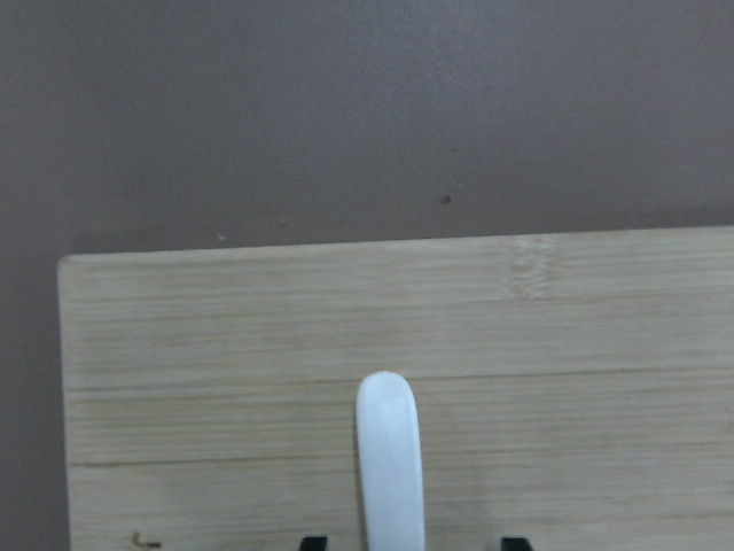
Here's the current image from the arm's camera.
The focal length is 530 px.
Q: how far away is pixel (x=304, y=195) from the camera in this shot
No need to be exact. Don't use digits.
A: eighteen centimetres
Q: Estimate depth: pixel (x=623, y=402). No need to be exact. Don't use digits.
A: sixteen centimetres
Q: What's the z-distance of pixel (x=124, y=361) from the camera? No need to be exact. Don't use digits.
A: sixteen centimetres
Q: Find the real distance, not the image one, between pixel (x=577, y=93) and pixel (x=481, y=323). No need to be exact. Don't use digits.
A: eight centimetres
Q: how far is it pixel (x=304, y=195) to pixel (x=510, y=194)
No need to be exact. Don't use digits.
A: seven centimetres
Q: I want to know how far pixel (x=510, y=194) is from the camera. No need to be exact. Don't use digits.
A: eighteen centimetres
